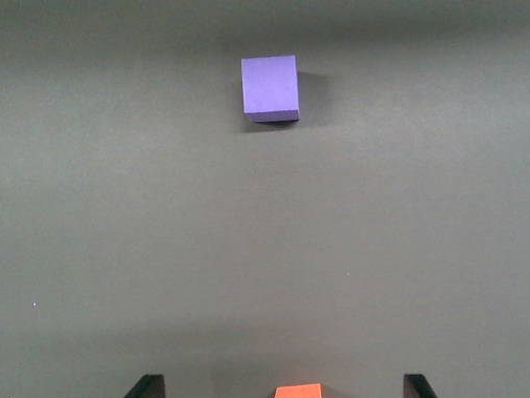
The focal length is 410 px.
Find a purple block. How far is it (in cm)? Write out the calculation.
Location: (269, 78)
Edges: (268, 58), (272, 121)
Size in the image = sqrt((272 - 268)^2 + (121 - 58)^2) = 63 px
Actual size: about 7.0 cm
Distance = focal length * actual size / size in the image = 410 * 7.0 / 63 = 45.6 cm
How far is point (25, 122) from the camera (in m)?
0.527
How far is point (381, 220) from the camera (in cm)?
53.1
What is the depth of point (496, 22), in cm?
49.8
